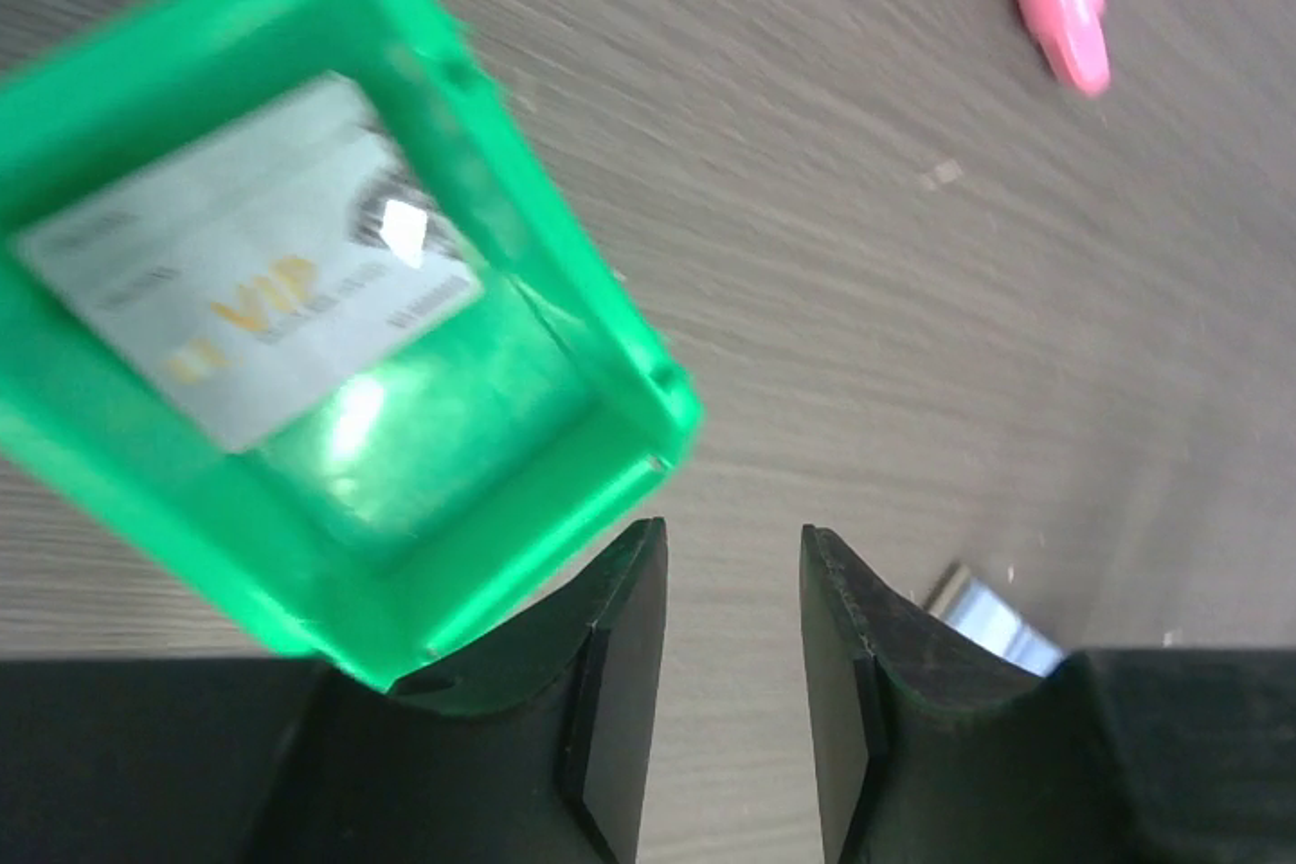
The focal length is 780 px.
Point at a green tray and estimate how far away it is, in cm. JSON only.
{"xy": [369, 526], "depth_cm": 26.0}
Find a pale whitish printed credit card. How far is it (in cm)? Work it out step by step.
Pixel: (258, 265)
Edge pixels: (119, 352), (402, 166)
Size in the image = √((402 - 119)² + (352 - 166)²) = 339 px
True size ≈ 8.6 cm
Distance = focal length · true size / size in the image = 780 · 8.6 / 339 = 19.8 cm
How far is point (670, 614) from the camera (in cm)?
33.9
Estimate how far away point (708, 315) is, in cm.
30.6
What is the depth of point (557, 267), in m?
0.20
